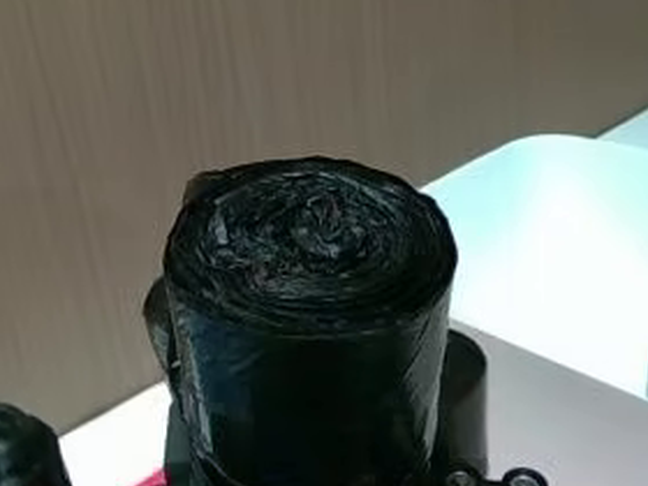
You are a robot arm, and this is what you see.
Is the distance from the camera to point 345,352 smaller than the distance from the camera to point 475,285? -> Yes
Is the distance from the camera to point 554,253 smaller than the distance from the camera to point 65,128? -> No
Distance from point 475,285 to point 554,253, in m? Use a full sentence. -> The vector from point 554,253 to point 475,285 has a length of 0.061 metres.
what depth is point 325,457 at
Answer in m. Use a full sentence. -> Along the camera's viewing axis, point 325,457 is 0.150 metres out.
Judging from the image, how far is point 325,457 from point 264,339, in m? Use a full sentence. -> Point 325,457 and point 264,339 are 0.026 metres apart.
